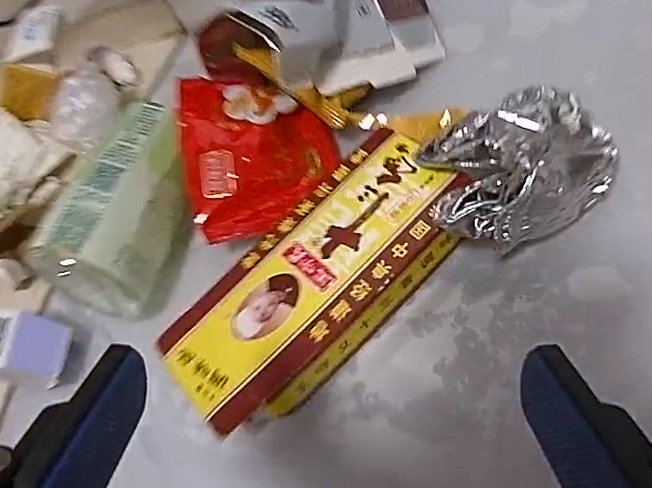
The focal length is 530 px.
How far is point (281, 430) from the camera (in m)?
0.201
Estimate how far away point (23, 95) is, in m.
0.341
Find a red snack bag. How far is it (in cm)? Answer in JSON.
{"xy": [256, 153], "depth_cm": 25.8}
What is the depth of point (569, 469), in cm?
8.4
